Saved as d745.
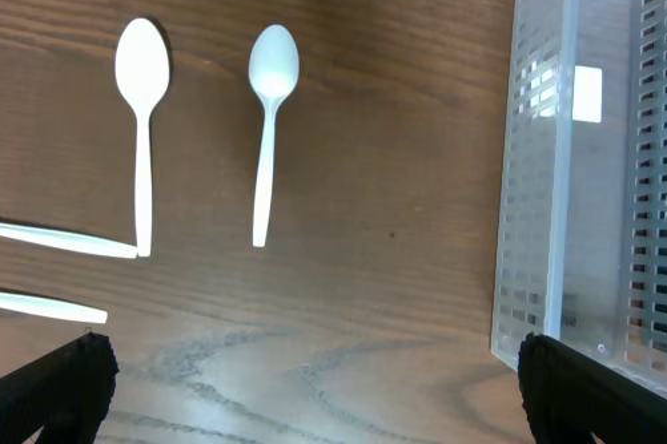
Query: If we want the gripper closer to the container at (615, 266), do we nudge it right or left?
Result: right
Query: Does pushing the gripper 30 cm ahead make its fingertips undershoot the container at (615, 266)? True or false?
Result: false
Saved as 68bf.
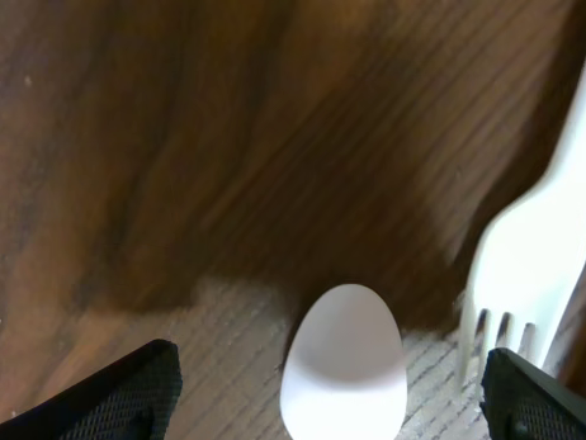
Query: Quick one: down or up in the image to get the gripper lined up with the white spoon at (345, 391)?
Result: down
